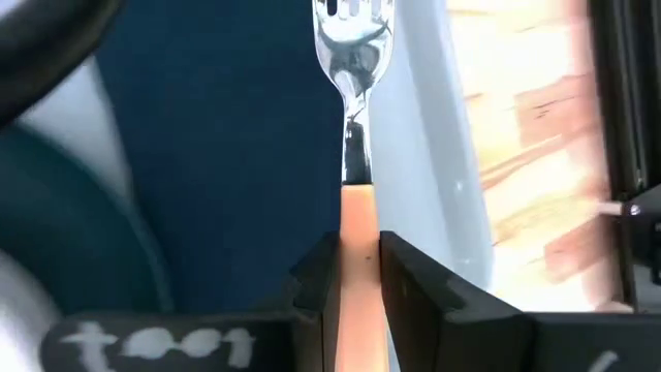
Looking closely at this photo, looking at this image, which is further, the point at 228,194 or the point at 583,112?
the point at 583,112

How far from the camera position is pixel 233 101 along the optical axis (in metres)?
0.17

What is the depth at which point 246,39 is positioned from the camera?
168 mm

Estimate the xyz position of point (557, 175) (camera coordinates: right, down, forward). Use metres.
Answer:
(0.186, -0.012, 0.275)

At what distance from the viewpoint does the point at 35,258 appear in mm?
143

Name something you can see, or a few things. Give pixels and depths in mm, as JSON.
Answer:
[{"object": "fork", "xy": [354, 47], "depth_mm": 100}, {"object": "napkin", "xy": [228, 134], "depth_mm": 168}]

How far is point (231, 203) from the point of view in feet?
0.56

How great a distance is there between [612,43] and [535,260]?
0.19 meters

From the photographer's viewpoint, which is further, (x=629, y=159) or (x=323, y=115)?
(x=629, y=159)

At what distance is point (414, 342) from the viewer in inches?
2.90

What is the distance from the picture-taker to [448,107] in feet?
0.69

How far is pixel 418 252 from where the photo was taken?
89mm

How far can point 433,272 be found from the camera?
76mm

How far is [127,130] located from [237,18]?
7.6 centimetres

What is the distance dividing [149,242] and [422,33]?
0.19 metres

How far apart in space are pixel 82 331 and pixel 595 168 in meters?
0.37

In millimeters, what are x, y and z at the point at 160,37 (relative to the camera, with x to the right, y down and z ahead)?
(-81, -71, 155)

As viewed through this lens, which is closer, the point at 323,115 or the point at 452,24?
the point at 323,115
